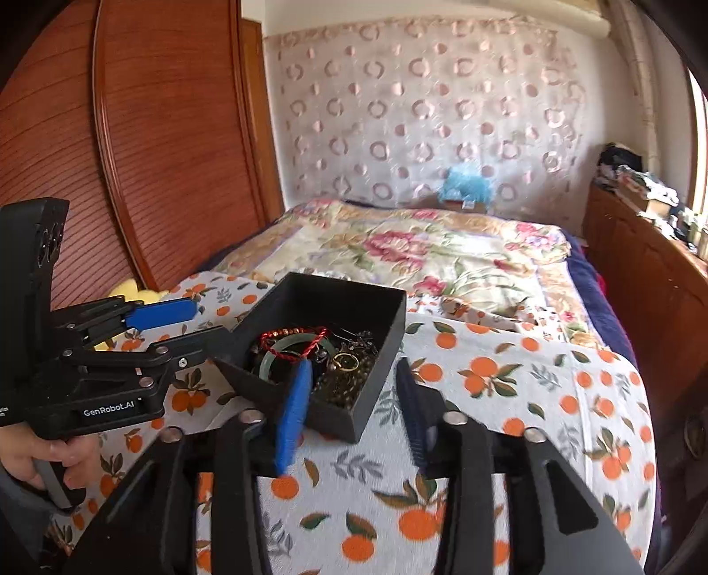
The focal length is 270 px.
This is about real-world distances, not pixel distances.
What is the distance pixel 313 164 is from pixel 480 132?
4.271 feet

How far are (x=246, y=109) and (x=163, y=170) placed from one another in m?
0.541

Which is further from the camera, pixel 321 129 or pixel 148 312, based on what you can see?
pixel 321 129

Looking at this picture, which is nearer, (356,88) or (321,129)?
(356,88)

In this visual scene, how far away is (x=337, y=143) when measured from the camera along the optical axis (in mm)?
1836

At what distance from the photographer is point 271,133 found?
1895 millimetres

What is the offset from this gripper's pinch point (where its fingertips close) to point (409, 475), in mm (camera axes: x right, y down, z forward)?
(40, 90, 33)

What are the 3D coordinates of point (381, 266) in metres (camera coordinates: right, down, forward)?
(0.097, -0.111, 0.929)

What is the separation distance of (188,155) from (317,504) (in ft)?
3.684

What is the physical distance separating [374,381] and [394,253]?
2.796 feet

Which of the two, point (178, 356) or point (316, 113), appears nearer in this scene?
point (178, 356)

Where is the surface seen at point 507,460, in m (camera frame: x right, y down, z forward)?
(0.046, 0.048, 0.060)

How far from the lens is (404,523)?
13.4cm

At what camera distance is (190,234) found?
0.912 m

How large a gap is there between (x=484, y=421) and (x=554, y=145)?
1.990 meters

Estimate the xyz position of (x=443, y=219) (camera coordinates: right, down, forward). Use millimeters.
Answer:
(425, -369, 1191)

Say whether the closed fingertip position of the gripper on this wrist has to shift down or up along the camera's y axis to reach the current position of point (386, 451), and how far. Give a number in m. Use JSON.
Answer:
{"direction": "down", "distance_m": 0.078}

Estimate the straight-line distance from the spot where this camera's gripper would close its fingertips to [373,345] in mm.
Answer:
126

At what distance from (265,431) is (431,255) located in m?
0.969

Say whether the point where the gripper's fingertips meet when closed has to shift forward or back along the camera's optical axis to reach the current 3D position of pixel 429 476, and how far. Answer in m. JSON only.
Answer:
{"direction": "back", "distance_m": 0.065}

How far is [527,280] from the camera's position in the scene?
792mm

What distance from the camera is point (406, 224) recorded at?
1.197m

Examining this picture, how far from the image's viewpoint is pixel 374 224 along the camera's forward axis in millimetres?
1223

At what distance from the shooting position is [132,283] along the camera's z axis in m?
0.548

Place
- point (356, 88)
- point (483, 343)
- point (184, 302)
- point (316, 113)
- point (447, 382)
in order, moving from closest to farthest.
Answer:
1. point (184, 302)
2. point (447, 382)
3. point (483, 343)
4. point (356, 88)
5. point (316, 113)

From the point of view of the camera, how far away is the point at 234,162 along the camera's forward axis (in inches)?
40.87

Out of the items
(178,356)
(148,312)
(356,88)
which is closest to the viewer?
(178,356)
